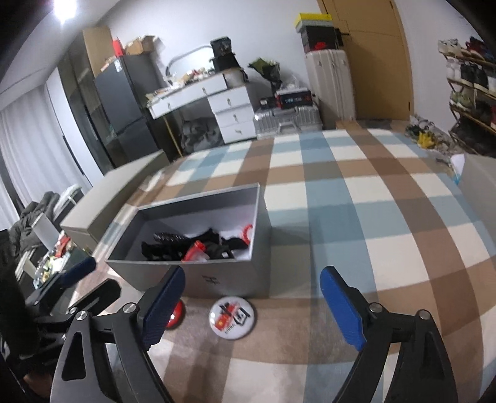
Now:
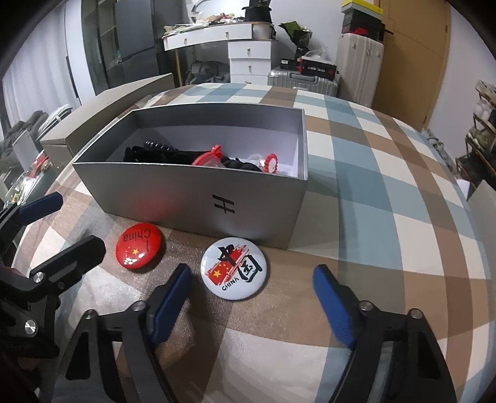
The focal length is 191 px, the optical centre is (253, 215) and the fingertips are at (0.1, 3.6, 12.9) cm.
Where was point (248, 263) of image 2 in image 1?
[240, 313]
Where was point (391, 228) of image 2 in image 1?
[364, 254]
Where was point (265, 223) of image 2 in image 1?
[245, 285]
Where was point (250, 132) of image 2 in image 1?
[230, 210]
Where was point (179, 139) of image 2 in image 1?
[180, 226]
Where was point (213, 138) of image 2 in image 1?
[205, 221]
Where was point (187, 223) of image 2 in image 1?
[196, 292]
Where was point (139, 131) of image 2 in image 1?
[147, 223]
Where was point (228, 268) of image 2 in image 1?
[227, 318]
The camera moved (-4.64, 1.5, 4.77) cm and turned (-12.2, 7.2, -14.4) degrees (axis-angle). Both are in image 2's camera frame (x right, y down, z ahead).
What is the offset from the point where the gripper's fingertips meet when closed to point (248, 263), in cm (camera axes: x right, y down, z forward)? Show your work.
Match in image 1: (240, 313)
Lens distortion: too large to triangulate
Depth ≈ 12.0 cm
Right of the camera = (x - centre x) · depth / focal length = (248 - 253) · 12.0 / 191 = -0.3 cm
Down from the camera = (y - centre y) · depth / focal length = (263 - 215) · 12.0 / 191 = 3.0 cm
Offset = (right, down, depth) - fingertips = (-0.3, 3.0, 12.0) - (0.1, 3.6, 12.9) = (-0.4, -0.6, -0.9) cm
Between the fingers? yes
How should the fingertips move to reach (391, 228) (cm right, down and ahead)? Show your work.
Match in image 1: (364, 254)
Lens distortion: too large to triangulate
Depth ≈ 14.4 cm
Right of the camera ≈ 12.9 cm
Down from the camera ≈ 1.2 cm
Offset = (right, down, depth) - fingertips = (12.9, 1.2, 14.4) - (0.1, 3.6, 12.9) = (12.8, -2.4, 1.5) cm
Between the fingers? no
